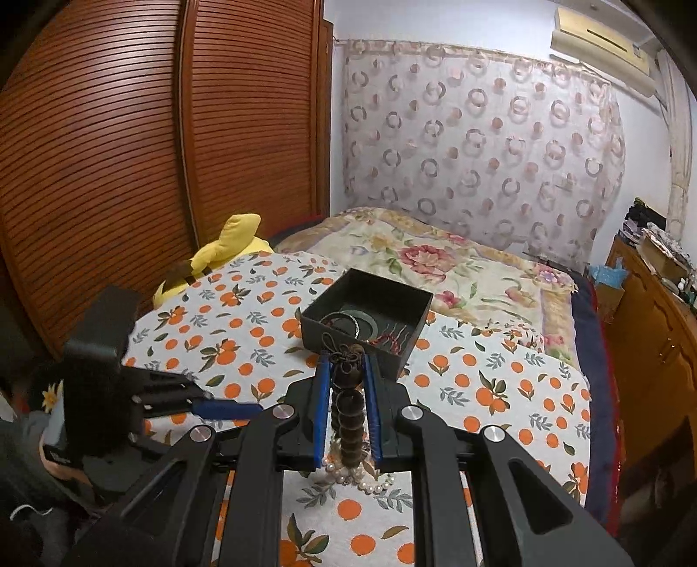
From the camera's point of view, is point x=353, y=172 more than 200 inches away? (yes/no)
=> no
Straight-line distance, point x=353, y=172 to point x=132, y=251? Tell me briefly.
=> 77.7 inches
checking depth order, point x=419, y=91 or point x=132, y=251 nearer the camera? Answer in a sentence.
=> That would be point x=132, y=251.
Between point x=147, y=400 and point x=214, y=310, how much farther out is the latter? Tell me briefly.
=> Around 9.9 inches, I think.
Which of point x=214, y=257 and point x=307, y=508 is the camera farther from? Answer in a sentence.
=> I think point x=214, y=257.
